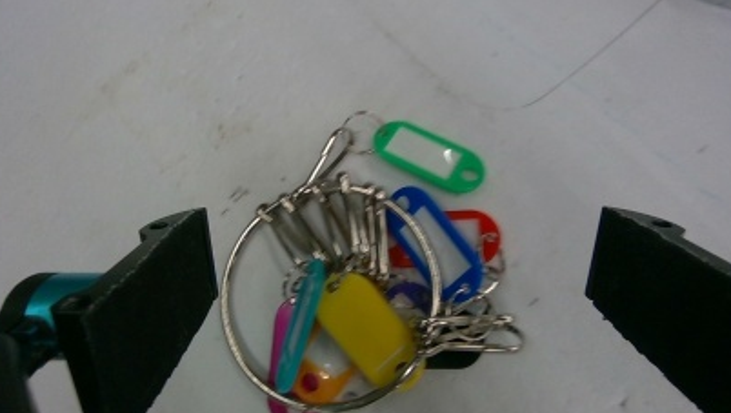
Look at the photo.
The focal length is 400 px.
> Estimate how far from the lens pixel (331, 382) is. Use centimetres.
14.9 centimetres.
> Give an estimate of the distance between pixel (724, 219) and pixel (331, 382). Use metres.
0.157 metres.
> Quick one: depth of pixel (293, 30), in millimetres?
193 millimetres.
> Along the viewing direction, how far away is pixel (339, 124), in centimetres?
17.7 centimetres.
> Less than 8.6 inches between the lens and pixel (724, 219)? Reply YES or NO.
YES.
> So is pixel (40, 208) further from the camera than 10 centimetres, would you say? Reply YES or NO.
YES.
